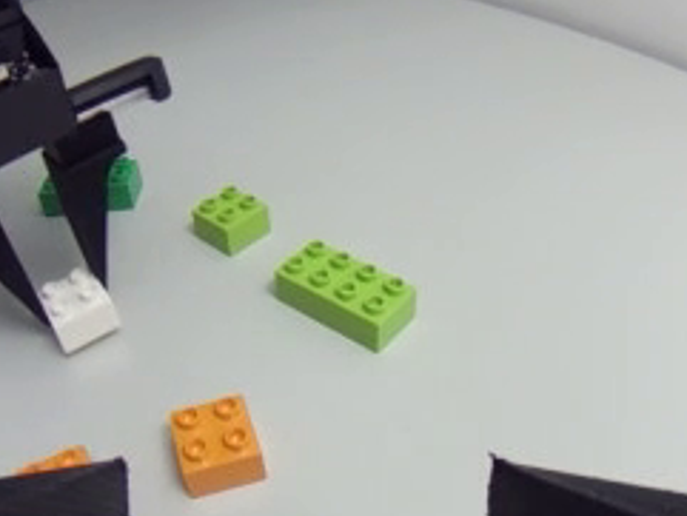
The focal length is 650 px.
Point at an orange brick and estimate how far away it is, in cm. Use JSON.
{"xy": [212, 429], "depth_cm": 24.9}
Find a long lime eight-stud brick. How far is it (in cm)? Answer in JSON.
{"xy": [332, 286], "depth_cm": 30.8}
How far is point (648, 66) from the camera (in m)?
0.558
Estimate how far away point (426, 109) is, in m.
0.484
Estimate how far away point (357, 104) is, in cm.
49.3
